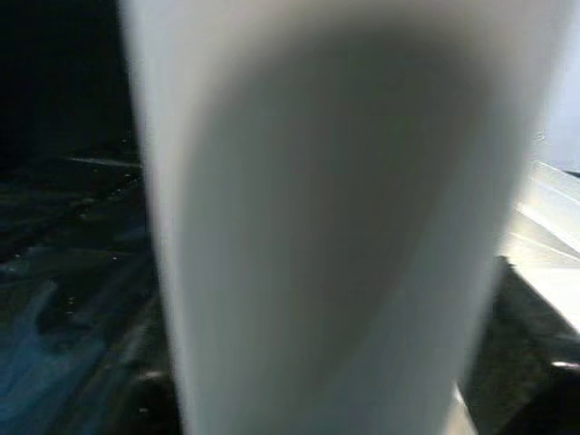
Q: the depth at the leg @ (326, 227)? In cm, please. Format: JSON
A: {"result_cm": 5.5}
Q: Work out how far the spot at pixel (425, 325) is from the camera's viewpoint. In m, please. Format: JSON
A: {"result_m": 0.064}
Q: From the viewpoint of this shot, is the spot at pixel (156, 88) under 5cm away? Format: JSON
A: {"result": false}
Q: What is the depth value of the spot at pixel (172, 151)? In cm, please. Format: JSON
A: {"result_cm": 7.3}
